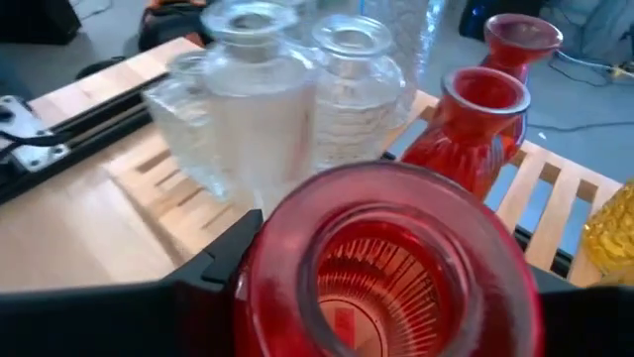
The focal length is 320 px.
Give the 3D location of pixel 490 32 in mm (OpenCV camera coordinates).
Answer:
(103, -85, 189)

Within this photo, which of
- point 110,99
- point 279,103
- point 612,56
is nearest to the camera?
point 279,103

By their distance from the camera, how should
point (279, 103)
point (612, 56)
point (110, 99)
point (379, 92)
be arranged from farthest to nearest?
1. point (612, 56)
2. point (110, 99)
3. point (379, 92)
4. point (279, 103)

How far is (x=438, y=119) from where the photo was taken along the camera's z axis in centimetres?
15.5

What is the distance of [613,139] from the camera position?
5.890 feet

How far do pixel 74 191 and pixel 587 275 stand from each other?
548 mm

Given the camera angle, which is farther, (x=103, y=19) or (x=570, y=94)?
(x=103, y=19)

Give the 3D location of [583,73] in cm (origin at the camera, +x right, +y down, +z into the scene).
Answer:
(185.8, -71.2, 221.3)

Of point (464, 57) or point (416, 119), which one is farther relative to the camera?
point (464, 57)

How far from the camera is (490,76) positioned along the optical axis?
0.143m

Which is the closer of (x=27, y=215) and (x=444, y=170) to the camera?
(x=444, y=170)

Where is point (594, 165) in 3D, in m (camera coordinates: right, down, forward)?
(1.457, -0.060, 1.668)

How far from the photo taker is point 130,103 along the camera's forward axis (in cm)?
52.7

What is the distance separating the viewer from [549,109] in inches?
76.93

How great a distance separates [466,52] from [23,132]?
8.456 feet

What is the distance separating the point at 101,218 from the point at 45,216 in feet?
0.231

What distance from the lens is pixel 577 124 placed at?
1866 millimetres

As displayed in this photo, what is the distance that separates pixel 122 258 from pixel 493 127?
40.1 centimetres

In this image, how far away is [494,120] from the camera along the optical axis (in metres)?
0.131

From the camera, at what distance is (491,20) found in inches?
7.72

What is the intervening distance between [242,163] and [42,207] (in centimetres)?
40.6

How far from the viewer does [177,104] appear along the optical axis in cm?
18.3

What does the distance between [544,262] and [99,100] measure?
644 mm
